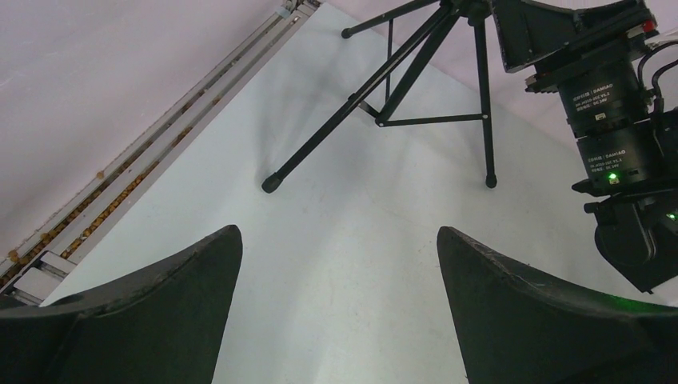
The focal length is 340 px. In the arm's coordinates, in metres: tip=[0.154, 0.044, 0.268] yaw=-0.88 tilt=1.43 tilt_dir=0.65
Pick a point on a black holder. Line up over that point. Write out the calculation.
Black holder: pixel (441, 28)
Where the gripper would land: (258, 332)
Error right in the image ≈ 0.152 m
Error up in the image ≈ 0.319 m
Image right, in the arm's axes = (cos(yaw), sin(yaw)) = (cos(-0.88), sin(-0.88)) = (0.637, -0.771)
Image up, in the arm's axes = (-sin(yaw), cos(yaw)) = (0.771, 0.637)
Move = error right * image right + error up * image up = 0.152 * (0.637, -0.771) + 0.319 * (0.771, 0.637) = (0.343, 0.086) m
New position = tip + move = (0.154, 0.044) + (0.343, 0.086) = (0.497, 0.130) m
Length of the move = sqrt(0.343^2 + 0.086^2) = 0.354 m
Already lined up (within 0.02 m)? 0.354 >= 0.02, so no
